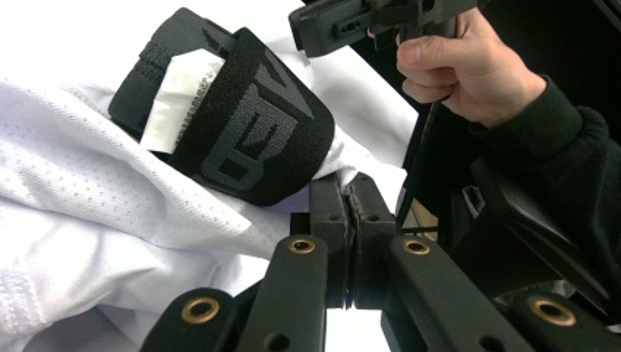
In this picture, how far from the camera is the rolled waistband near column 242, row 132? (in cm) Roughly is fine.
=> 10 centimetres
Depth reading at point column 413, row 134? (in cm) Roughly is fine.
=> 36 centimetres
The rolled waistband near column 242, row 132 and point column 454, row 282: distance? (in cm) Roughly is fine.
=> 7 centimetres
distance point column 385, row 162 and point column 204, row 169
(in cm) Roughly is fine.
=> 21 centimetres
